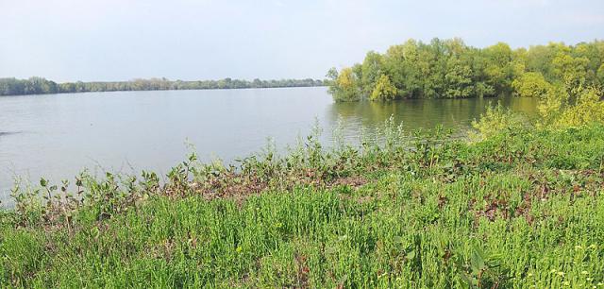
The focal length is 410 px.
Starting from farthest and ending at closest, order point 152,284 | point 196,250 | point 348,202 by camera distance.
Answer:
point 348,202 > point 196,250 > point 152,284

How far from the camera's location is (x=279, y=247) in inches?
182

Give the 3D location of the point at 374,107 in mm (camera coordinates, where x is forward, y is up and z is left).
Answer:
(58562, 5354, -10370)

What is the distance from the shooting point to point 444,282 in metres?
3.66

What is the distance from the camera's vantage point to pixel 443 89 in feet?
243

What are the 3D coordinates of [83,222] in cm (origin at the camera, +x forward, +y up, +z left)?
(612, -117, 328)

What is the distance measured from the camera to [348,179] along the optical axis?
27.0 feet

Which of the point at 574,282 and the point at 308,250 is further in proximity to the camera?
the point at 308,250

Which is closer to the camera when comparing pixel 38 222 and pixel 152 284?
pixel 152 284

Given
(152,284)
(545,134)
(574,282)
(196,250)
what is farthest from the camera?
(545,134)

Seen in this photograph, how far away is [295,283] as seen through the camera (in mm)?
4008

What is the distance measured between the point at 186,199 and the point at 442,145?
5747mm

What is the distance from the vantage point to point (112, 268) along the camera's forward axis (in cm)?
453

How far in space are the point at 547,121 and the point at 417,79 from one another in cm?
5701

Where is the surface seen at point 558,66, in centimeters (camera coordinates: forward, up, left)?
(7556, 1443, -4748)

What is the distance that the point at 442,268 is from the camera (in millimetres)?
3770

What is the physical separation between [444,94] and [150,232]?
74155 millimetres

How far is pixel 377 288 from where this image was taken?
11.7 ft

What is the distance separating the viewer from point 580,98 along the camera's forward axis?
1714 centimetres

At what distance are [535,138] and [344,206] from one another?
766cm

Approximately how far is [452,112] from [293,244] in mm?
45478

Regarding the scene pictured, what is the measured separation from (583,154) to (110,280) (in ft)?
30.7

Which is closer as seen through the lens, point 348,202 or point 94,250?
point 94,250
